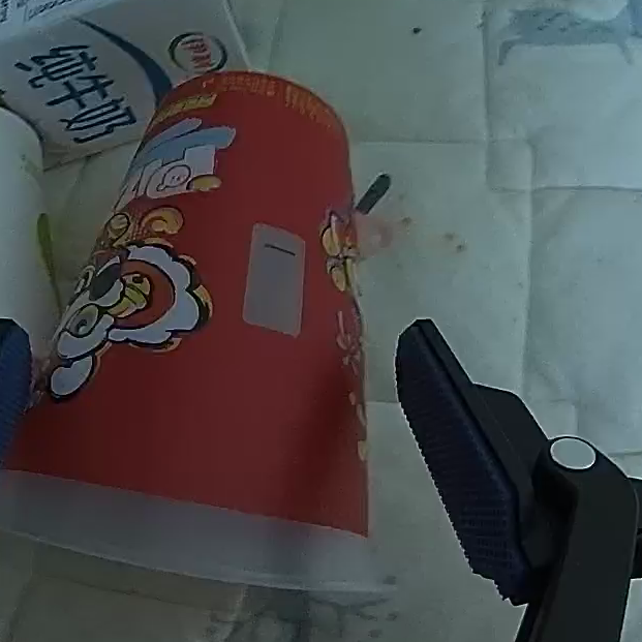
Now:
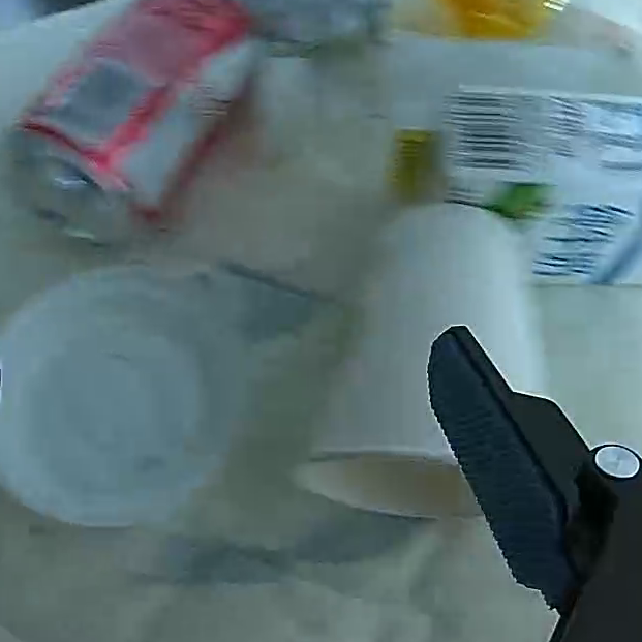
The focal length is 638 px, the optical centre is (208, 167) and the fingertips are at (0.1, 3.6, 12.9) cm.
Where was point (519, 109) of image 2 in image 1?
out of view
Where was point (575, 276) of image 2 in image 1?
[122, 130]
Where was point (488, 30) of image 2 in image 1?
out of view
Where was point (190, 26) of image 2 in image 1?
out of view
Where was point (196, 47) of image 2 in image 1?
out of view
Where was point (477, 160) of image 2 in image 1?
out of view
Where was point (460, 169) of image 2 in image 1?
out of view
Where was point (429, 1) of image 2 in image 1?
out of view
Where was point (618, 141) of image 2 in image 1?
out of view
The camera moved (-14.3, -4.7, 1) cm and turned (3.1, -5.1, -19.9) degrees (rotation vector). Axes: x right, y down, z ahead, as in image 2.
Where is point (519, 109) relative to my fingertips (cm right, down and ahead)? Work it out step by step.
Same point in image 1: out of view, so can't triangulate
Depth: about 19.2 cm
Right of the camera: about 10.3 cm
Down from the camera: about -1.9 cm
From the fingertips = (right, down, depth) - fingertips = (10.3, -1.9, 19.2) - (0.1, 3.6, 12.9) = (10.2, -5.5, 6.3) cm
Would closing now pinch that exact spot? no
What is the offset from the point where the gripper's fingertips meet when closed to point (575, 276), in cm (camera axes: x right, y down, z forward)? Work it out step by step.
Same point in image 1: (122, 130)
Lens distortion: too large to triangulate
Depth: about 21.0 cm
Right of the camera: about 13.9 cm
Down from the camera: about 4.1 cm
From the fingertips = (right, down, depth) - fingertips = (13.9, 4.1, 21.0) - (0.1, 3.6, 12.9) = (13.8, 0.5, 8.1) cm
Would closing now pinch that exact spot? no
